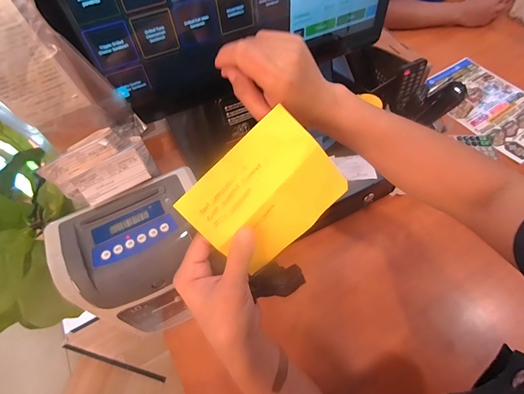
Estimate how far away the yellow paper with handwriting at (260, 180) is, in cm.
26.4
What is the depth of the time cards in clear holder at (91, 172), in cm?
33.3
